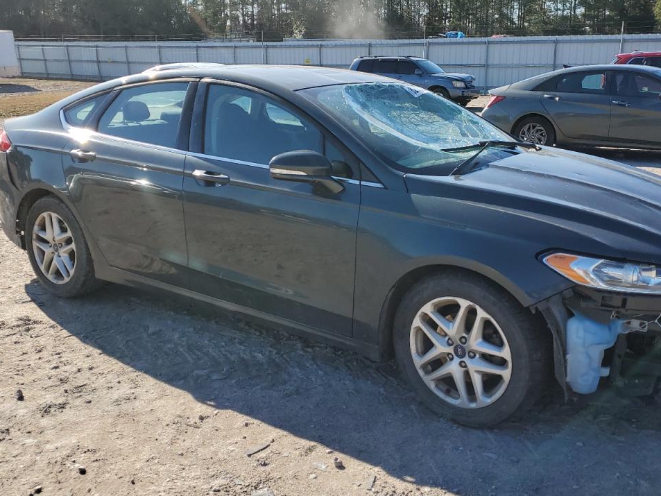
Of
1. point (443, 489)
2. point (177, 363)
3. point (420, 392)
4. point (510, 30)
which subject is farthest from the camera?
point (510, 30)

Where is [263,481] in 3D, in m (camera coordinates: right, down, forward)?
(-0.28, 0.97, 2.77)

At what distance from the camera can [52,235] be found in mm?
4677

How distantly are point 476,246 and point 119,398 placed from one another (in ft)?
6.54

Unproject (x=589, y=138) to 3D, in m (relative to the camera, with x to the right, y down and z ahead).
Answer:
(4.30, -1.82, 10.46)

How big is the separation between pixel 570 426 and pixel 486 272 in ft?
2.92

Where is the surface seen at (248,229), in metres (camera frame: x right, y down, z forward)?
(-0.45, -0.10, 3.59)

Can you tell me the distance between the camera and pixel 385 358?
333 cm

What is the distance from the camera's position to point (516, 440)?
2960 mm

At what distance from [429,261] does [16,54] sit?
41.6m

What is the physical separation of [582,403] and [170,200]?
8.35 feet

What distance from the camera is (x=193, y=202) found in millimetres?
3806

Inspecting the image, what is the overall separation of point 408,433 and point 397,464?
9.6 inches

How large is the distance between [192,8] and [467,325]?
80725mm

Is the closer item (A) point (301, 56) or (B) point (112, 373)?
(B) point (112, 373)

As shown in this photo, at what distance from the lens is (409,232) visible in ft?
9.97

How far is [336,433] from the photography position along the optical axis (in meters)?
3.09

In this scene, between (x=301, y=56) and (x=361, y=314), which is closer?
(x=361, y=314)

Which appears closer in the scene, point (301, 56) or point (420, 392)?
point (420, 392)

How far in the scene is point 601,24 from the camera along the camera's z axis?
58406mm

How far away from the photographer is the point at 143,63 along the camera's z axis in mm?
36412

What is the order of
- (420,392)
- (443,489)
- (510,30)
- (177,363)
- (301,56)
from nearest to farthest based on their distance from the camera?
(443,489)
(420,392)
(177,363)
(301,56)
(510,30)

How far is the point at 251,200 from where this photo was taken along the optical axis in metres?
3.56
